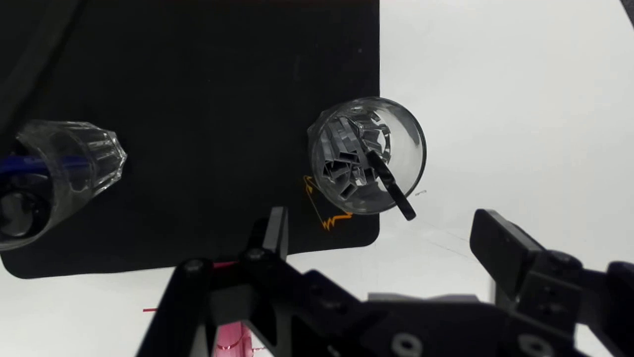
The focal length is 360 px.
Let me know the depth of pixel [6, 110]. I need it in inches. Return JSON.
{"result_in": 12.6}
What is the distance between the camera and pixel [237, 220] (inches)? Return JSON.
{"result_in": 14.6}
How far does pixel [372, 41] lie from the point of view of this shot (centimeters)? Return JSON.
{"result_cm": 35.1}
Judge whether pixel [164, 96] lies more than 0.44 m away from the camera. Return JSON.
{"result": false}
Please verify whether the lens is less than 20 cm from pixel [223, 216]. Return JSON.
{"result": false}
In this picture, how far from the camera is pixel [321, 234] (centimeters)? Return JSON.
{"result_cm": 38.9}
